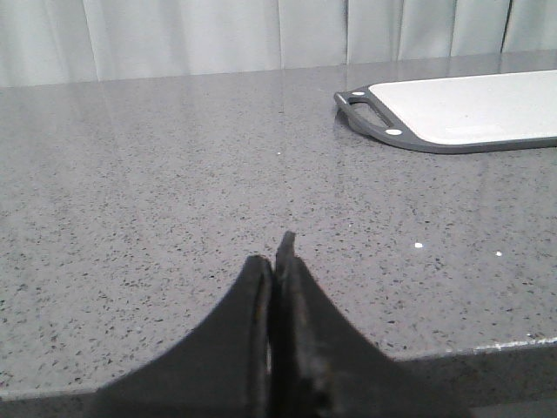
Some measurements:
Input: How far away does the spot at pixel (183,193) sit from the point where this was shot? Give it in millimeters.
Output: 334 mm
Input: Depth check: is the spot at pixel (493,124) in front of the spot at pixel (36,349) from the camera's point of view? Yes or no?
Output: no
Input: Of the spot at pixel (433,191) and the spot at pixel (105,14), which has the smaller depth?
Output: the spot at pixel (433,191)
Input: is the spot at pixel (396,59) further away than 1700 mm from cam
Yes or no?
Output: no
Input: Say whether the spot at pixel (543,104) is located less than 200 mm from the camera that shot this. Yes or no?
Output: no
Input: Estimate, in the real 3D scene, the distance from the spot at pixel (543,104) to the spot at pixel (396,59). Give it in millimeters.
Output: 336 mm
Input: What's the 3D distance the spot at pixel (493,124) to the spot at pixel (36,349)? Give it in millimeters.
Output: 409 mm
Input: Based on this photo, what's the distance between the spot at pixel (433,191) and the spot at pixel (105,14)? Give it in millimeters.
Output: 618 mm
